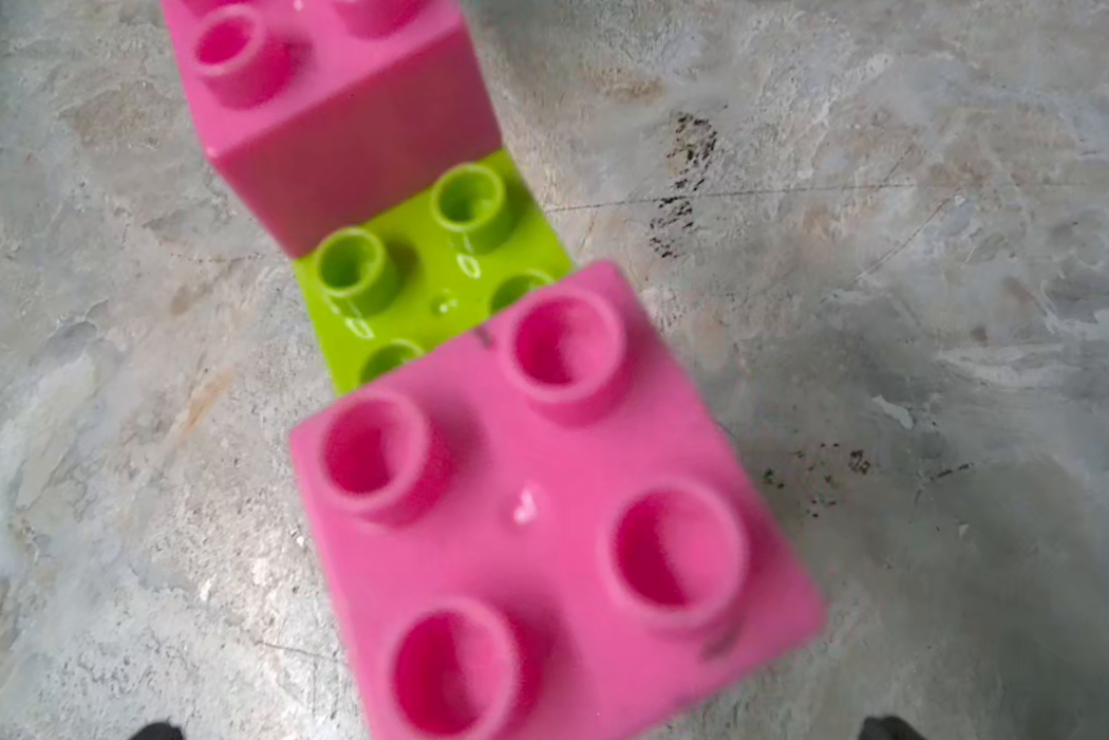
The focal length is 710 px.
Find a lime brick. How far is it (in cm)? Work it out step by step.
Pixel: (403, 279)
Edge pixels: (314, 327), (538, 207)
Size in the image = √((538 − 314)² + (327 − 207)²) = 254 px
Actual size ≈ 3.1 cm
Depth = focal length × actual size / size in the image = 710 × 3.1 / 254 = 8.7 cm
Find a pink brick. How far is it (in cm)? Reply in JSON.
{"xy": [334, 86], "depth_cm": 7.9}
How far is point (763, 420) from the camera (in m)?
0.202
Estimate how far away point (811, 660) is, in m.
0.174
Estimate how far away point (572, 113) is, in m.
0.263
